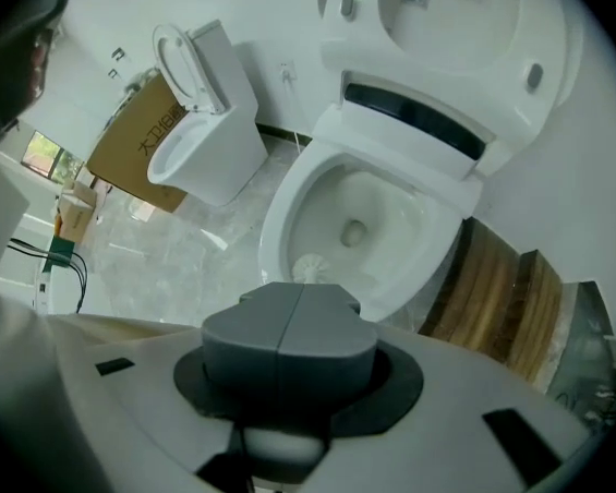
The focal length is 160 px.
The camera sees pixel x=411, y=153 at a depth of 0.277 meters.
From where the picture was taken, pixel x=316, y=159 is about 0.370 meters away.
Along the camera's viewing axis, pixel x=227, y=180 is 0.748 meters out.
